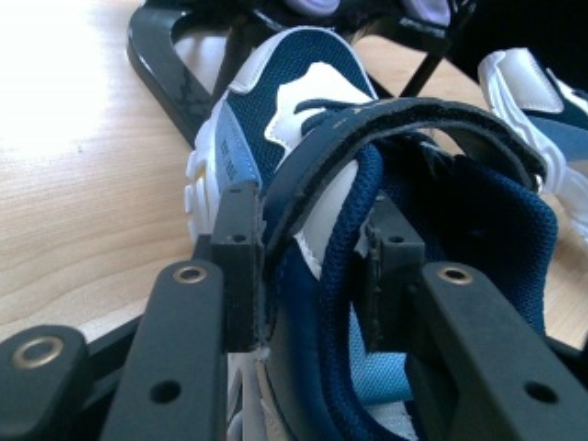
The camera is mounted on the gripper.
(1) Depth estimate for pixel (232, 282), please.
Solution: around 3.2 inches
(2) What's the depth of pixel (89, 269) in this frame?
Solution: around 7.7 inches
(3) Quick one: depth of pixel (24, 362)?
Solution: around 2.2 inches
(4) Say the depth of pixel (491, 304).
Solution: around 2.7 inches
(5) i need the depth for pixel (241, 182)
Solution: around 4.5 inches
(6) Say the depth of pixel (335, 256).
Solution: around 3.4 inches
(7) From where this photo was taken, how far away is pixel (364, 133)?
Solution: around 3.6 inches
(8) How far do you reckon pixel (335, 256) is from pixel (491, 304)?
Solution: around 1.2 inches
